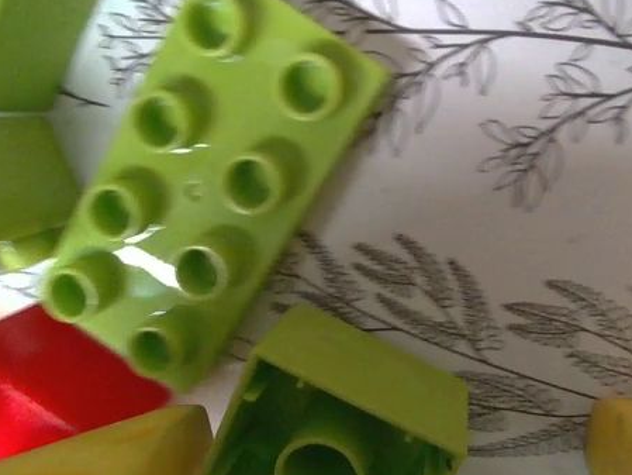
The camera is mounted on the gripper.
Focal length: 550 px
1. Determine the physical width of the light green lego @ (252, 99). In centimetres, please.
3.1
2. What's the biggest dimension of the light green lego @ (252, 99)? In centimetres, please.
6.1
